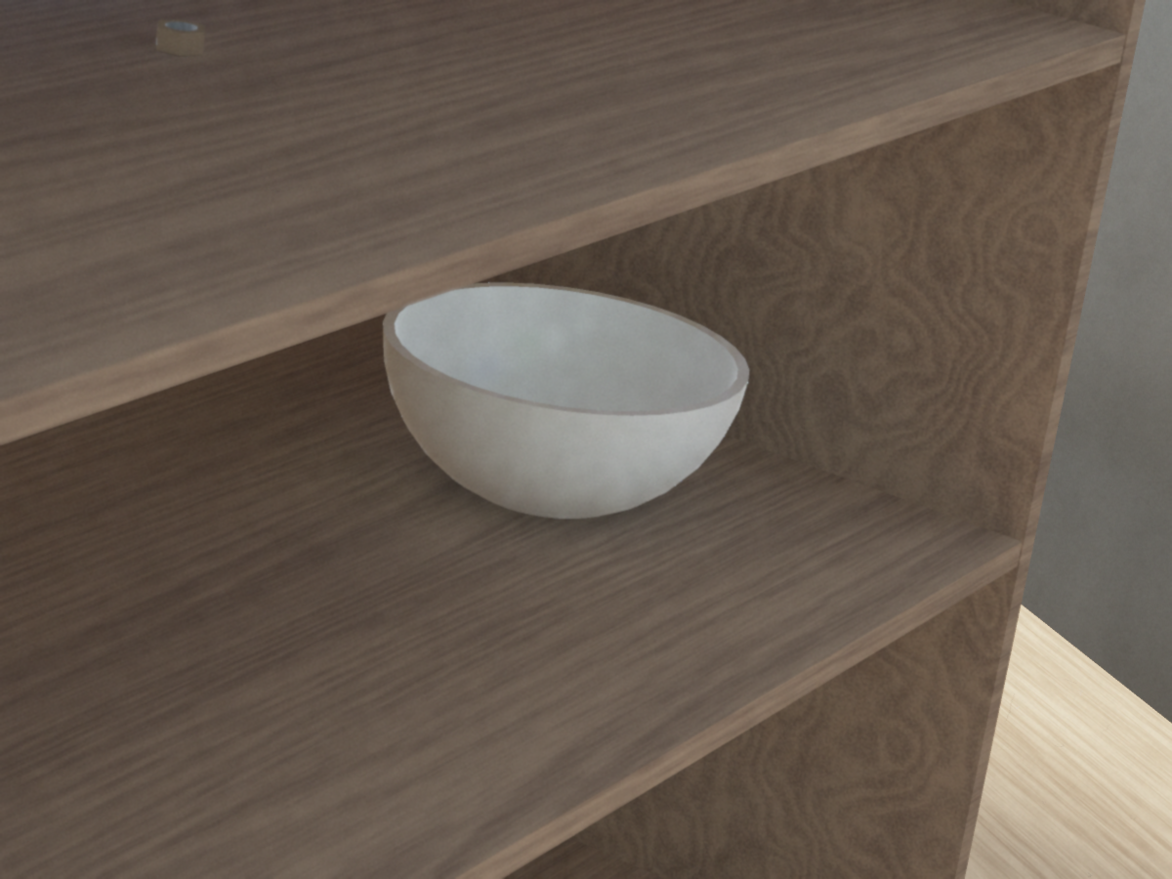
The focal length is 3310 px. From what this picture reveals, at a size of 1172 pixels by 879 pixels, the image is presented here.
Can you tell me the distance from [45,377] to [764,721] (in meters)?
0.457

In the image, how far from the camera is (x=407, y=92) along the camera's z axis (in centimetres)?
68.2

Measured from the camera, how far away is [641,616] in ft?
2.604

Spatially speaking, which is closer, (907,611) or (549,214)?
(549,214)

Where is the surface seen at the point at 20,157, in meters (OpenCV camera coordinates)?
(-0.103, -0.051, 0.604)

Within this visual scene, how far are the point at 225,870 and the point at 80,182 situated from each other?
144mm

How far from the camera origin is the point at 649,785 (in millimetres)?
725

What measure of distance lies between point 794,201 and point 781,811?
6.91 inches

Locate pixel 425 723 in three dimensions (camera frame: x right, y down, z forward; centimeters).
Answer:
(-3.5, 6.2, 72.4)

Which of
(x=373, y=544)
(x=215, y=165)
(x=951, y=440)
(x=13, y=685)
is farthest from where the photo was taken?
(x=951, y=440)

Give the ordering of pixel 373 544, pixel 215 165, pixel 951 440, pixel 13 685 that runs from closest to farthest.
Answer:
pixel 215 165, pixel 13 685, pixel 373 544, pixel 951 440

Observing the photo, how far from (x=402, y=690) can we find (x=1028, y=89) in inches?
8.12

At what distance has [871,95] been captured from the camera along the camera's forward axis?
0.733 meters

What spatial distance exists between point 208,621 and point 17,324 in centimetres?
24.2

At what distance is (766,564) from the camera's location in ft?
2.740

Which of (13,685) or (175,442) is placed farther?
(175,442)

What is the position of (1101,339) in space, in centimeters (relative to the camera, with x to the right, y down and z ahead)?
(21.5, -4.2, 138.4)

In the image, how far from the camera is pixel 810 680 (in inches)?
30.81

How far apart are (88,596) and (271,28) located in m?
0.141

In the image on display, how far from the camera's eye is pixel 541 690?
0.748 meters

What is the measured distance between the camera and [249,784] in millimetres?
686

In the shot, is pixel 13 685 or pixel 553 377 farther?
pixel 553 377

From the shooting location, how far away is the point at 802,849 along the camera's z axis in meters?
0.935
